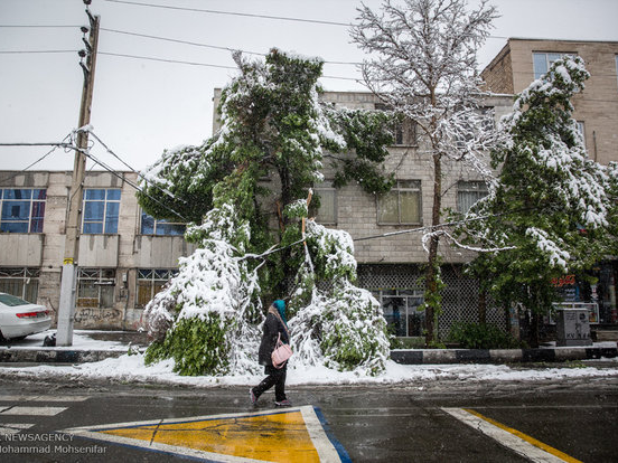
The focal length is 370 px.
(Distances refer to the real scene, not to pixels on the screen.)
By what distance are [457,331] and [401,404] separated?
24.3ft

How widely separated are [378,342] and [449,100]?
7742mm

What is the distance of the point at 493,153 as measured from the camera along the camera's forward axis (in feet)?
42.6

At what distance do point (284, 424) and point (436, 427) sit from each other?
1.93 m

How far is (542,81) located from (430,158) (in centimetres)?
441

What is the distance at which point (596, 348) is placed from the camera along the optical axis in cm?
1126

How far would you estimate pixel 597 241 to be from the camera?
10.7m

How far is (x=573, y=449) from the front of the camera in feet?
13.5

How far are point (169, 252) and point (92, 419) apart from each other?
13.7m

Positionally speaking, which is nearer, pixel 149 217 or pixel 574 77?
pixel 574 77

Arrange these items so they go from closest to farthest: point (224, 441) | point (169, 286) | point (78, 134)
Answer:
1. point (224, 441)
2. point (169, 286)
3. point (78, 134)

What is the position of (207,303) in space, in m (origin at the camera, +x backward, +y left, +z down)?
(-7.85, 2.19, 1.55)

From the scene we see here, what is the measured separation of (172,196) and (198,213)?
1819 millimetres

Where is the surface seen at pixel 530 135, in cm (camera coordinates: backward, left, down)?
(-1171, -685, -297)

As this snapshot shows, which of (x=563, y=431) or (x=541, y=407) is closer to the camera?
(x=563, y=431)

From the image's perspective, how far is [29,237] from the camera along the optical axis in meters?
17.8

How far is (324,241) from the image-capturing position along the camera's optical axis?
9.89 m

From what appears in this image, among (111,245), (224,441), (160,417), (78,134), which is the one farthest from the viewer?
(111,245)

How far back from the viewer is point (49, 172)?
18467mm

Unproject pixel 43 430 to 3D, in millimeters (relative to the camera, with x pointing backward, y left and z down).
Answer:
(-4295, 3184, 2377)

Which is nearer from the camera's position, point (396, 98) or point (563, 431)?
point (563, 431)

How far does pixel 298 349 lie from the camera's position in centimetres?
897

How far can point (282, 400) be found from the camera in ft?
19.0
